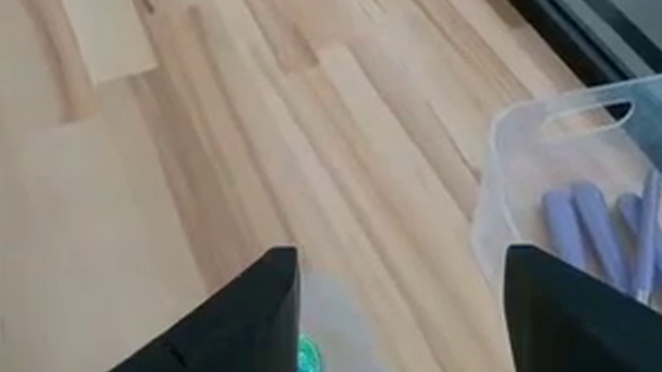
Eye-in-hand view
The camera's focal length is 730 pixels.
### I want to know how far the point at (471, 62) is from the camera.
A: 481 millimetres
B: 304 millimetres
C: 759 millimetres
D: 1200 millimetres
A

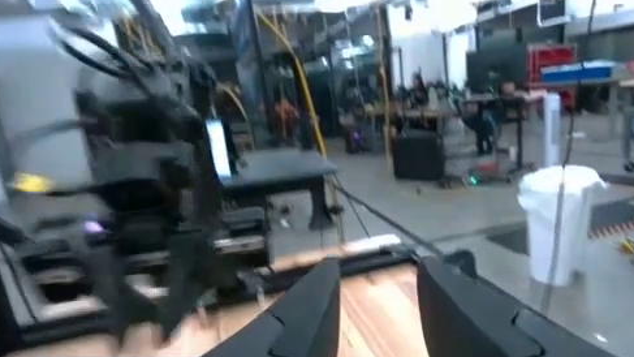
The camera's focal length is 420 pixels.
### I want to know how far the point at (163, 245) is from the camera.
A: 76 millimetres
B: 159 millimetres
C: 331 millimetres
C

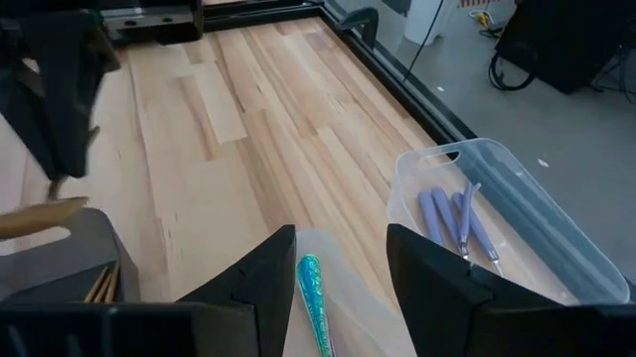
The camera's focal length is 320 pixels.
### I want to know how far the point at (38, 27) is from the camera.
A: 338 millimetres
B: 154 millimetres
B

